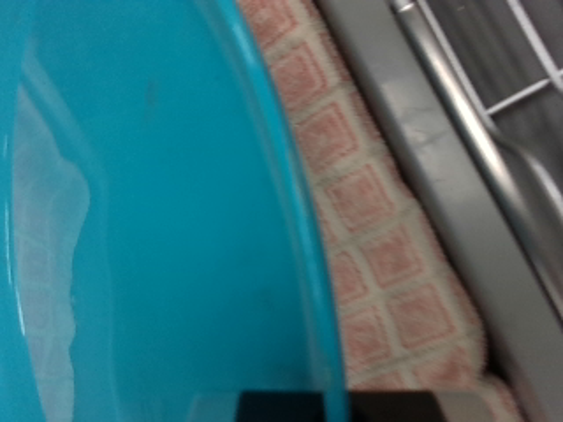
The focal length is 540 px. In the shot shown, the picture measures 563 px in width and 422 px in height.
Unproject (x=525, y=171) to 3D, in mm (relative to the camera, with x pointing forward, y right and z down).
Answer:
(223, 97, -16)

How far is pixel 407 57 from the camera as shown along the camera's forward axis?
0.159m

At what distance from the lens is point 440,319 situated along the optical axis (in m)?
0.171

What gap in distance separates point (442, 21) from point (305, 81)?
0.103m

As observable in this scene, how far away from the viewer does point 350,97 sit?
0.171 metres

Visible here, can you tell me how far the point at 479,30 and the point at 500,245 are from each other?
0.418ft

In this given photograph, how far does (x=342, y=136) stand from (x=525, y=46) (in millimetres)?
118

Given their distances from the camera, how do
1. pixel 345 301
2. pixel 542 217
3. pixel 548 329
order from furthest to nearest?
pixel 542 217 > pixel 345 301 > pixel 548 329

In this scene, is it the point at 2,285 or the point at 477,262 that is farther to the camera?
the point at 2,285

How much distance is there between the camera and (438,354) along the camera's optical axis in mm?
173

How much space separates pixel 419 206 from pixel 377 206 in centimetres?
1.3

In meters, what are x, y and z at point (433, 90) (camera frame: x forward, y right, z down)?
(0.158, 0.042, -0.035)

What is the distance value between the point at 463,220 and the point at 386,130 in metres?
0.037

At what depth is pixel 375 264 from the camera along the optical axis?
178mm

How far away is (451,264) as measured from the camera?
0.567ft

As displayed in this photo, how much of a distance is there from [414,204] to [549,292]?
4.6cm

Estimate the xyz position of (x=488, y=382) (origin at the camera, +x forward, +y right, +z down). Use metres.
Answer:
(0.179, 0.065, 0.057)

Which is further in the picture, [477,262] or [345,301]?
[345,301]

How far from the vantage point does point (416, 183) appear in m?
0.169

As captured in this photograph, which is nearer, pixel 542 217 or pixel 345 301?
pixel 345 301

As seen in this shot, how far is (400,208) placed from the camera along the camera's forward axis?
0.173 m

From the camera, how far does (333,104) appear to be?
0.171 metres

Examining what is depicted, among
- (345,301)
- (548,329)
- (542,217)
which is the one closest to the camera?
(548,329)
